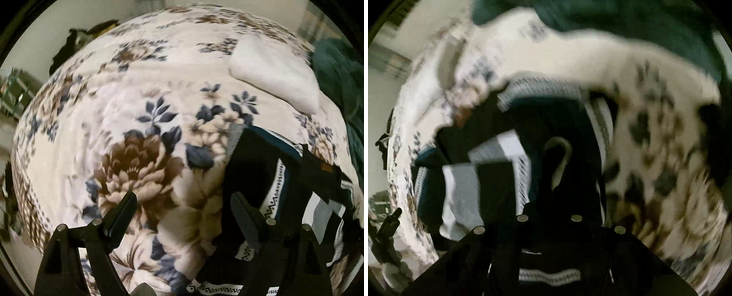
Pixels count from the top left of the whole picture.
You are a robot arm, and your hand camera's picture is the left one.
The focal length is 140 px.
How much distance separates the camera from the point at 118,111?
231 millimetres

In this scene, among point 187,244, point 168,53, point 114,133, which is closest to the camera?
point 187,244

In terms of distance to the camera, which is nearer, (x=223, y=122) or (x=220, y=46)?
(x=223, y=122)

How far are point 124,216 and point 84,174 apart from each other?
6.55 inches

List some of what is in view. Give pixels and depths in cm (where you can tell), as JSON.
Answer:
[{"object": "dark garment", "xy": [254, 164]}, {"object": "folded white cloth", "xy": [277, 75], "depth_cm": 22.9}, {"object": "floral blanket", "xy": [136, 159], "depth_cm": 20.2}, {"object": "dark green fabric", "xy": [341, 67]}]

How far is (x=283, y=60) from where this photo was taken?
23.6cm

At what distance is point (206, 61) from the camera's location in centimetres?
28.5

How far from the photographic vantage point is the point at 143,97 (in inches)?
9.53

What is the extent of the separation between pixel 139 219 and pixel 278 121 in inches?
12.28

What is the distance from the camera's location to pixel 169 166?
0.201 m

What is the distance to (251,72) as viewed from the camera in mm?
248

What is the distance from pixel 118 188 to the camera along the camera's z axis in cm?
18.6

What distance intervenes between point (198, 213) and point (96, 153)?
0.189 metres

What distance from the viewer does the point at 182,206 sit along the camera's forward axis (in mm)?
181

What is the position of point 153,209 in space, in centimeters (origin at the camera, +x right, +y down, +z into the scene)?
(-4.4, 7.4, 17.9)

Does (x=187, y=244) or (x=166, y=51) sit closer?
(x=187, y=244)

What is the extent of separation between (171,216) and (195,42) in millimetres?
443

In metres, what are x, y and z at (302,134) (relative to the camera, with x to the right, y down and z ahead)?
(0.268, -0.045, 0.238)
